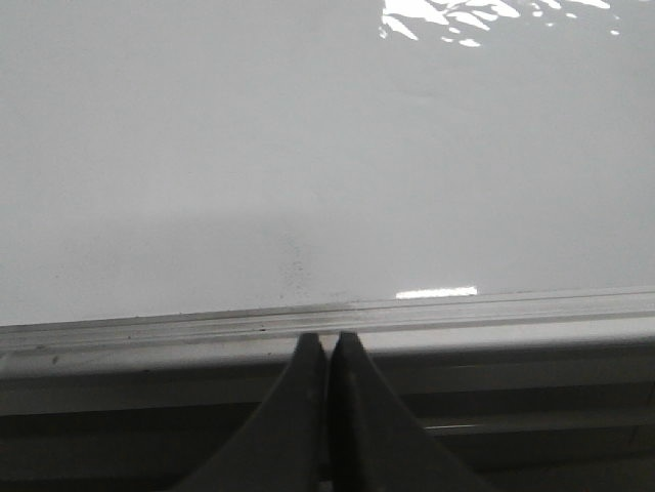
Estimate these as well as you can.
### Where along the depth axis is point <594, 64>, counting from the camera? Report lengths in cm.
19.0 centimetres

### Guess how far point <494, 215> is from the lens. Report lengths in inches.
7.4 inches

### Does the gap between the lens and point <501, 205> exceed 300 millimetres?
no

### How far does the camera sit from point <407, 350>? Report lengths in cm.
17.8 centimetres

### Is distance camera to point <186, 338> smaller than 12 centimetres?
no

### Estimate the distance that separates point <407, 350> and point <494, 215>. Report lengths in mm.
59 millimetres

